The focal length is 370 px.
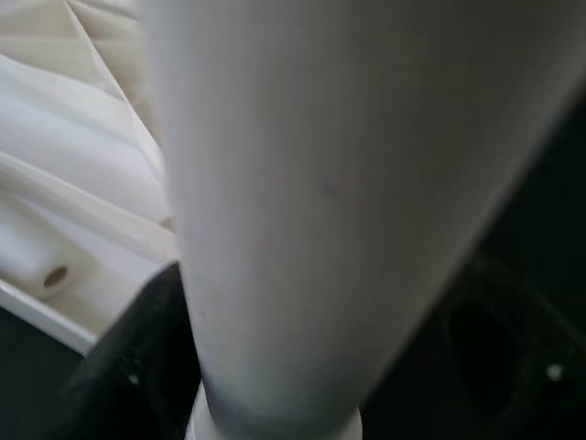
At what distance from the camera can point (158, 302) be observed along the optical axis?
0.064m

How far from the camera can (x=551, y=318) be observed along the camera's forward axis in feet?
0.207

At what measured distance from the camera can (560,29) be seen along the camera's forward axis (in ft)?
0.132

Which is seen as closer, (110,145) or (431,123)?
(431,123)

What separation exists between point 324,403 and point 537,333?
0.038 meters

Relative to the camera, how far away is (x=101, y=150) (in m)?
0.196

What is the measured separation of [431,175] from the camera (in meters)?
0.045

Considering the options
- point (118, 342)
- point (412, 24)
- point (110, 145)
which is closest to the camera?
point (412, 24)

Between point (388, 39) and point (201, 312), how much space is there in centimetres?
4.8

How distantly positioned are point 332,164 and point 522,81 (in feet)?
0.077

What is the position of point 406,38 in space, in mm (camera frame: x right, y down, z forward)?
(12, -19, 39)

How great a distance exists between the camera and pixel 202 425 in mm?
72

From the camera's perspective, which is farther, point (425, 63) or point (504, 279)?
point (504, 279)

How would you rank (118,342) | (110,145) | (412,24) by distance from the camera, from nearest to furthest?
(412,24) → (118,342) → (110,145)

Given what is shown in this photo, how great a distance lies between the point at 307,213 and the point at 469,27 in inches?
1.08

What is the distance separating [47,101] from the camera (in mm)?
217

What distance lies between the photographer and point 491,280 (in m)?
0.069

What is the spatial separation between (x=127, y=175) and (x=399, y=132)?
17.4 centimetres

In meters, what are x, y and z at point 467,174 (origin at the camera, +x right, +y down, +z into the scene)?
(0.022, -0.005, 0.047)

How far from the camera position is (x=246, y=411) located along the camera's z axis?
0.063 meters

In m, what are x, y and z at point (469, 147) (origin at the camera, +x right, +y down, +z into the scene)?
(0.021, -0.008, 0.044)

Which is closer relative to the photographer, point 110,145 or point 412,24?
point 412,24

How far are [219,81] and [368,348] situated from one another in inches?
1.76
